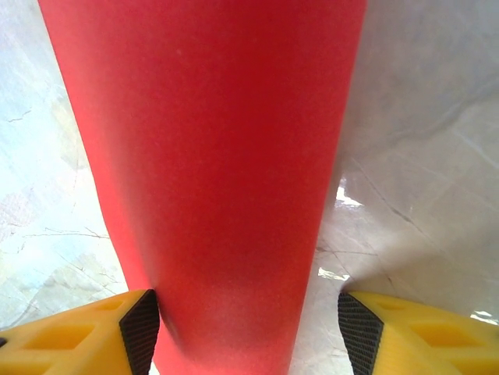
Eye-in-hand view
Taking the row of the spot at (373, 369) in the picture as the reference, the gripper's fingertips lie above it.
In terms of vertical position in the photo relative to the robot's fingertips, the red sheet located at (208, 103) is further up.
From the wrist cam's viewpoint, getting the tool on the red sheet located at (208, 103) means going up.
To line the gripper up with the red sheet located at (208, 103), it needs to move 0.010 m left.
